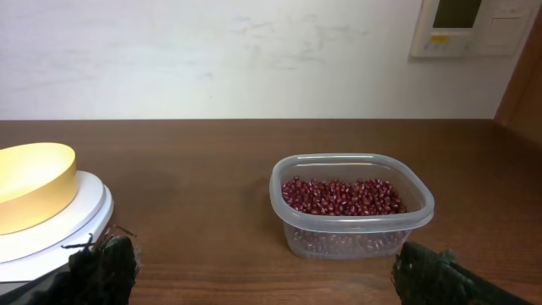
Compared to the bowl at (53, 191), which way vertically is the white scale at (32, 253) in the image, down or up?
down
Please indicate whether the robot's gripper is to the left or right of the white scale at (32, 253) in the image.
right
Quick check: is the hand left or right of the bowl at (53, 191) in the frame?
right
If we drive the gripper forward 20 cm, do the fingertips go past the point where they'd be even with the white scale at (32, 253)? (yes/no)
yes
